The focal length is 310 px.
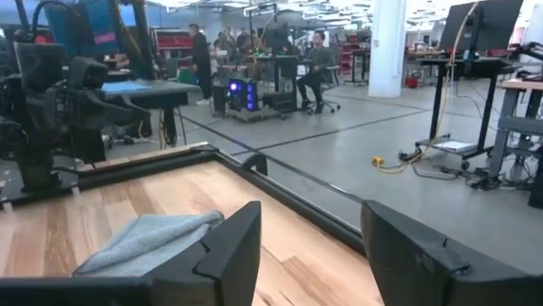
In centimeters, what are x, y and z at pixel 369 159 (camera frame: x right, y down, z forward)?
(103.9, 6.6, 322.1)

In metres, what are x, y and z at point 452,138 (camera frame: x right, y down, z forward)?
(2.054, -0.167, 3.413)

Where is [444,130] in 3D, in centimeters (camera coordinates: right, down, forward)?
(211.3, -27.2, 367.1)

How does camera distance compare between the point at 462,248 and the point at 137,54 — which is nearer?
the point at 462,248

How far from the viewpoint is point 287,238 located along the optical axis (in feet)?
1.516

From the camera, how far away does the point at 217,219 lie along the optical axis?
1.609 ft

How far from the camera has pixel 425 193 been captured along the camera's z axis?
2447 mm

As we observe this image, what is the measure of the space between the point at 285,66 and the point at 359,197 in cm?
318.3

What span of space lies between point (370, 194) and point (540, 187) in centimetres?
120.0

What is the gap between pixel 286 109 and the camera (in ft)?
16.673

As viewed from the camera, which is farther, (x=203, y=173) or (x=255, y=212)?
(x=203, y=173)

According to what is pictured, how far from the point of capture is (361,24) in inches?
218.38

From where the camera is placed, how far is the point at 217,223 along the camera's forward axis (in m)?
0.491

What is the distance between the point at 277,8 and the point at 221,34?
107.3 centimetres

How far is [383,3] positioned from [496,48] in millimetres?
2841

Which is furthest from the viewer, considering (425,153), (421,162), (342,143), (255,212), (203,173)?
(342,143)

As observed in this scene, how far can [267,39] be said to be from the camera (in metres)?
5.046

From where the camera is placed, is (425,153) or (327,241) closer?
(327,241)

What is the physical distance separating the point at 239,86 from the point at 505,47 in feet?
11.358

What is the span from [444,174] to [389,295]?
10.293 ft

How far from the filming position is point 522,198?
2305mm

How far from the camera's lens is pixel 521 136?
8.372 ft

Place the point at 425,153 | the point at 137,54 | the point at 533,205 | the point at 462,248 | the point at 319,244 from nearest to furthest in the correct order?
the point at 462,248 < the point at 319,244 < the point at 137,54 < the point at 533,205 < the point at 425,153
